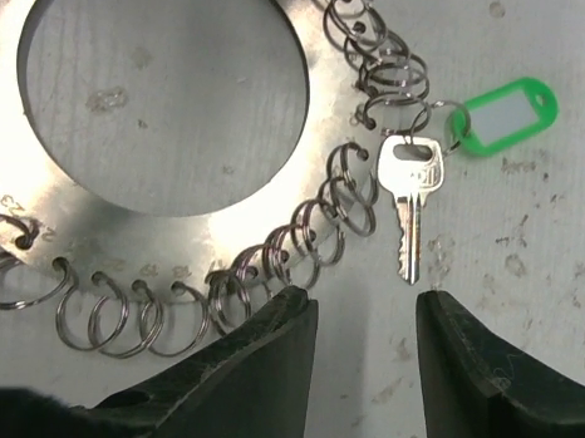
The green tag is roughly 2.2 cm across.
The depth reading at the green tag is 20.9 cm.
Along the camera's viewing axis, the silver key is 19.8 cm out.
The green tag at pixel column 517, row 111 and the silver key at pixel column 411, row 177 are 5.1 cm apart.
